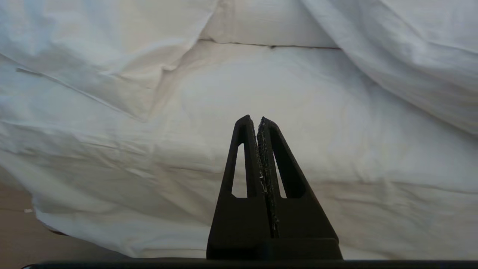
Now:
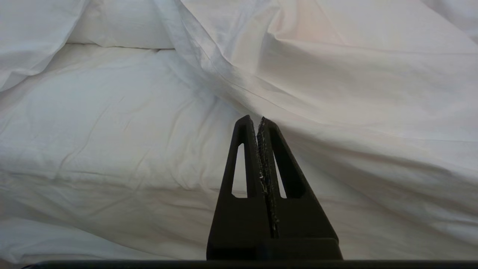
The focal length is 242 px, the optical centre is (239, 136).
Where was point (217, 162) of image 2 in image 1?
[399, 156]
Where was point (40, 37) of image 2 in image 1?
[178, 33]
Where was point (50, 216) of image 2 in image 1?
[188, 211]
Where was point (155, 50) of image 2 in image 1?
[271, 47]
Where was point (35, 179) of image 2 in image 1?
[195, 174]
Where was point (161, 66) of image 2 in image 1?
[291, 63]
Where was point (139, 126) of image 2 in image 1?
[307, 121]
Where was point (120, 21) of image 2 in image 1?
[248, 18]
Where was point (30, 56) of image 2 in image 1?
[172, 52]
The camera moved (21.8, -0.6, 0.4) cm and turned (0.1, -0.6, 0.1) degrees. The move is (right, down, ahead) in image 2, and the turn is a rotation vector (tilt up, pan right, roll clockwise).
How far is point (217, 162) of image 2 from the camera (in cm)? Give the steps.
Match in image 1: (399, 156)
Lens distortion: small
Corrected for the turn = (399, 156) rotated by (-0.1, 0.6, -0.1) degrees = (403, 156)
Disparity in x = 403 − 217 = 186 px
Pixels from centre = 403 − 239 = 164 px
Depth = (focal length × move right − pixels from centre × move ahead) ÷ disparity = (242 × 21.8 − 164 × 0.4) ÷ 186 = (5275.6 − 65.6) ÷ 186 = 5210 ÷ 186 = 28.0 cm
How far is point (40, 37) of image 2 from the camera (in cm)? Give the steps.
Match in image 1: (178, 33)
Lens distortion: small
Corrected for the turn = (178, 33) rotated by (-0.1, 0.6, -0.1) degrees = (181, 34)
Disparity in x = 181 − 40 = 141 px
Pixels from centre = 181 − 239 = -58 px
Depth = (focal length × move right − pixels from centre × move ahead) ÷ disparity = (242 × 21.8 − (-58) × 0.4) ÷ 141 = (5275.6 − (-23.2)) ÷ 141 = 5298.8 ÷ 141 = 37.6 cm
